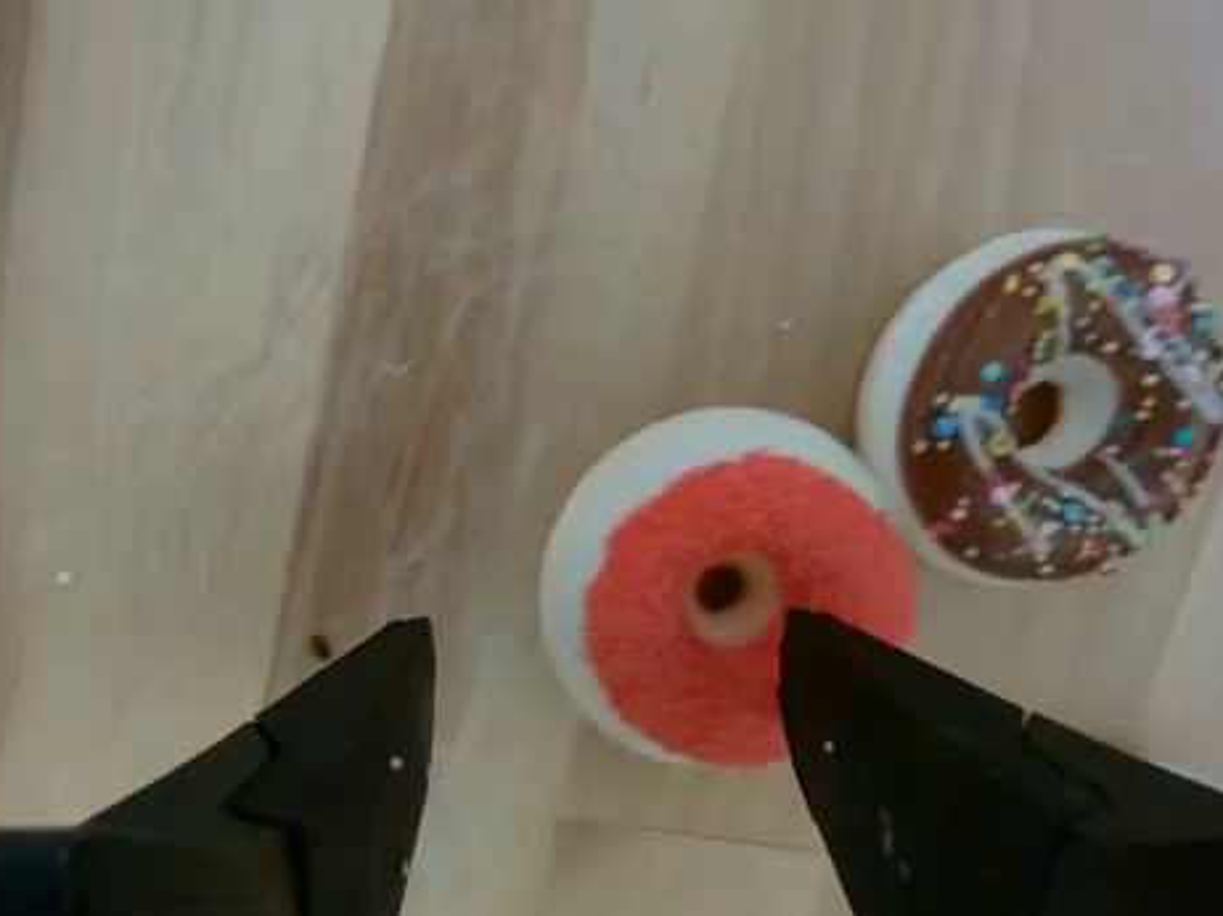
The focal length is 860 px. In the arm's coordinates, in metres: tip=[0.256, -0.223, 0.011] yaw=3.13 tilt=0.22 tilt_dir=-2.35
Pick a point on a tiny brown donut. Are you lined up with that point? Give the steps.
Tiny brown donut: at (1044, 406)
Going straight down, the gripper lands at: (596, 628)
Gap right in the picture: about 0.067 m
Gap up in the picture: about 0.027 m
Picture right, in the arm's axes = (cos(yaw), sin(yaw)) = (cos(3.13), sin(3.13)) = (-1.000, 0.012)
Picture up, in the arm's axes = (-sin(yaw), cos(yaw)) = (-0.012, -1.000)
Move = gap right * picture right + gap up * picture up = 0.067 * (-1.000, 0.012) + 0.027 * (-0.012, -1.000) = (-0.067, -0.026) m
Goal = tip + move = (0.256, -0.223) + (-0.067, -0.026) = (0.189, -0.249) m
Length of the move = sqrt((-0.067)^2 + (-0.026)^2) = 0.072 m
Lined up (within 0.02 m)? 0.072 >= 0.02, so no
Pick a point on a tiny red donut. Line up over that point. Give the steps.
Tiny red donut: at (729, 589)
Going straight down, the gripper lands at: (596, 628)
Gap right in the picture: about 0.017 m
Gap up in the picture: about 0.004 m
Picture right, in the arm's axes = (cos(yaw), sin(yaw)) = (cos(3.13), sin(3.13)) = (-1.000, 0.012)
Picture up, in the arm's axes = (-sin(yaw), cos(yaw)) = (-0.012, -1.000)
Move = gap right * picture right + gap up * picture up = 0.017 * (-1.000, 0.012) + 0.004 * (-0.012, -1.000) = (-0.017, -0.004) m
Goal = tip + move = (0.256, -0.223) + (-0.017, -0.004) = (0.239, -0.227) m
Length of the move = sqrt((-0.017)^2 + (-0.004)^2) = 0.017 m
Lined up before the move (within 0.02 m)? 0.017 < 0.02, so yes
